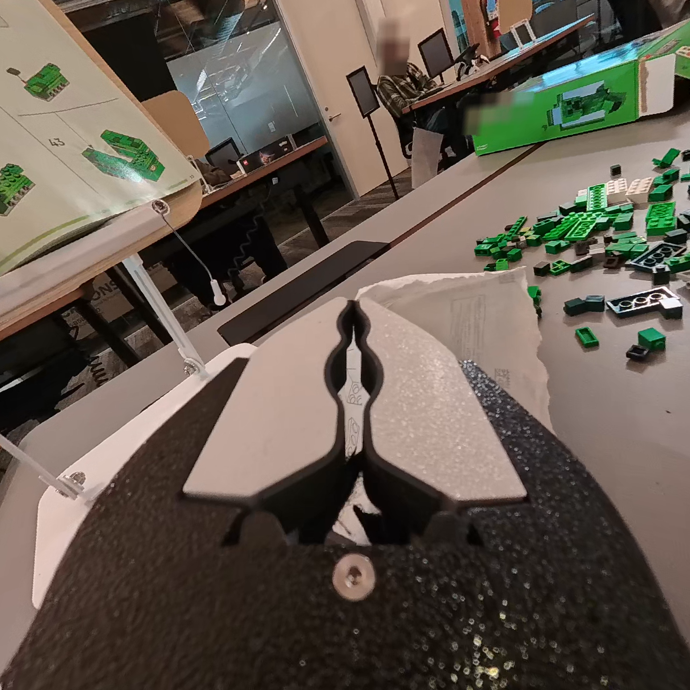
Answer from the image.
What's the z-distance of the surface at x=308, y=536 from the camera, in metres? 0.187 metres
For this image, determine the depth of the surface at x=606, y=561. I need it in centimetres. 5.6 centimetres
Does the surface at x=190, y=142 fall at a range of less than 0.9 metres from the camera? Nope
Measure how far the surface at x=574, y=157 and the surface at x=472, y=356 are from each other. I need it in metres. 0.493 metres
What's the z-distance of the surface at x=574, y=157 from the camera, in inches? 18.6 inches
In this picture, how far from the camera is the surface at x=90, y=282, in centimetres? 144.9 centimetres
